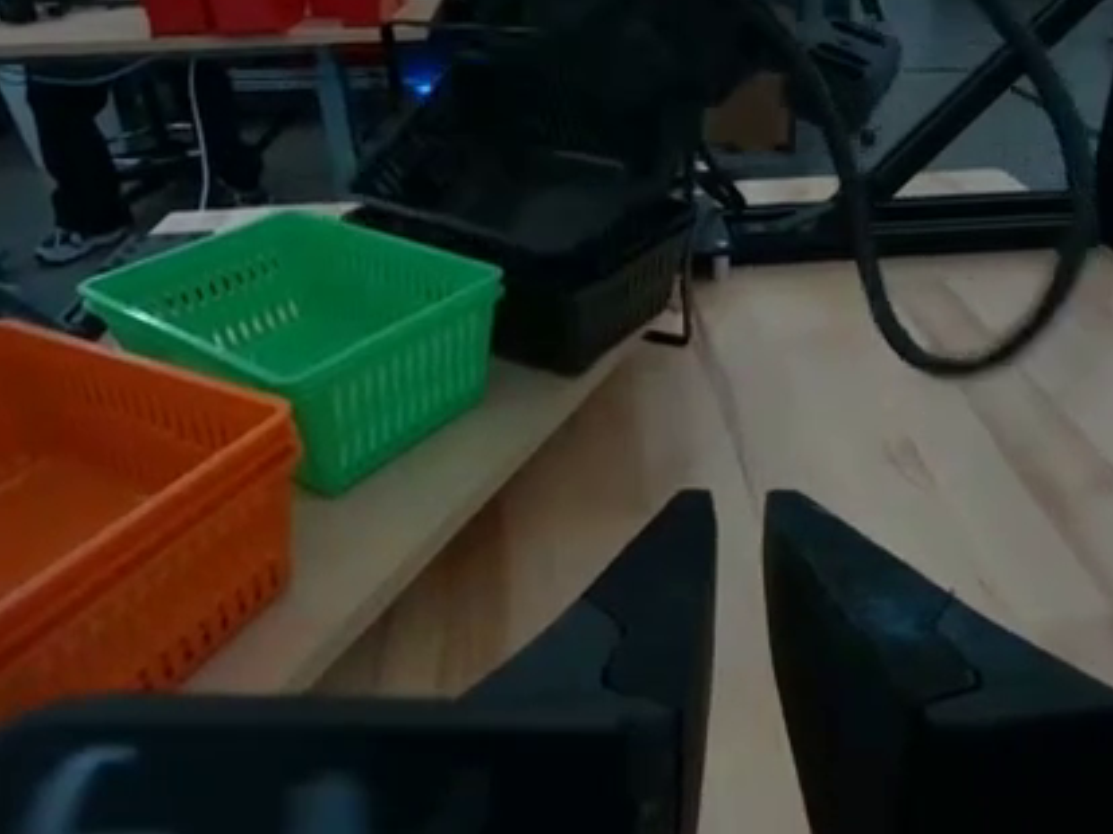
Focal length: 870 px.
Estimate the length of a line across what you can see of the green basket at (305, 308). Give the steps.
Actual span ≈ 17.2 cm
Edge pixels: (85, 283), (477, 400)
Span in pixels = √((477 - 85)² + (400 - 283)²) = 409 px
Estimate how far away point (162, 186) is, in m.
3.099
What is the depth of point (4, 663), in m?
0.202
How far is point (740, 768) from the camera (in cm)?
29.5
